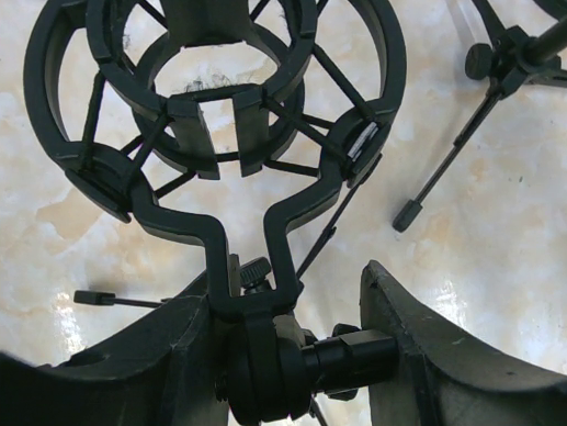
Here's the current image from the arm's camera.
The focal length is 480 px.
The camera sees the surface at (409, 283) at a depth of 303 mm.
The surface at (399, 168) has a depth from the camera of 308 mm.
The distance separating the surface at (144, 251) and the surface at (409, 283) is roughly 169 mm.
By my estimate, the surface at (509, 345) is 304 mm from the camera.
The surface at (476, 242) has a depth from the camera of 307 mm.
